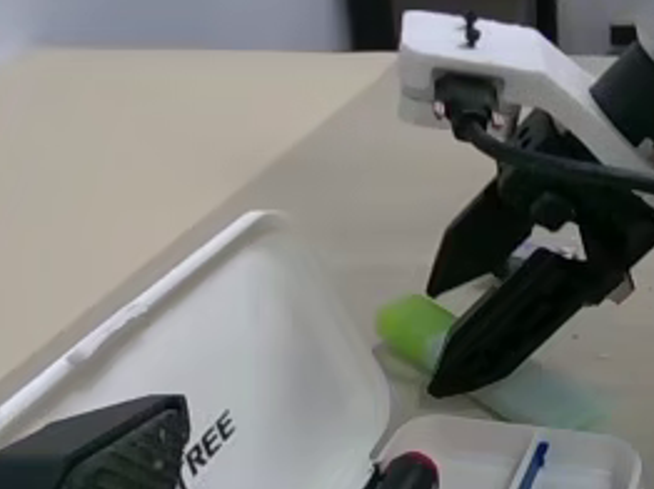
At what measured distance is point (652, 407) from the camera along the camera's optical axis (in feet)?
1.115

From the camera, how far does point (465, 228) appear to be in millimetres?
366

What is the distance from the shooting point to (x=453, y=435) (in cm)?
33.5

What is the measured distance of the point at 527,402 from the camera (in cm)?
35.2

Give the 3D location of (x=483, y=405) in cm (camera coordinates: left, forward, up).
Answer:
(-5.7, 35.8, -6.0)

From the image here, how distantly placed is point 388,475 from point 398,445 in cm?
2.2

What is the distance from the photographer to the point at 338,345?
1.098ft

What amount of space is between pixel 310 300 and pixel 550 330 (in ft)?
0.281

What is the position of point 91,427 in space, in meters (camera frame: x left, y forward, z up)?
(0.020, 0.087, -0.016)

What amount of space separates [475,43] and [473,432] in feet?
0.423

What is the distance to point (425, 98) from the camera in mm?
320

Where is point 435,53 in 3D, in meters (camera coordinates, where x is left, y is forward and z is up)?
(-0.033, 0.305, 0.057)

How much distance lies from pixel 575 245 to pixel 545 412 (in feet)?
0.222

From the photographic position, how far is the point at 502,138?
322 millimetres

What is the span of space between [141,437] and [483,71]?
0.234 meters

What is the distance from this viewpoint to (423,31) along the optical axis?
0.317m

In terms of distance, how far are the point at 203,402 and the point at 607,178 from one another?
5.38 inches

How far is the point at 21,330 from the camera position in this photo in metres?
0.469
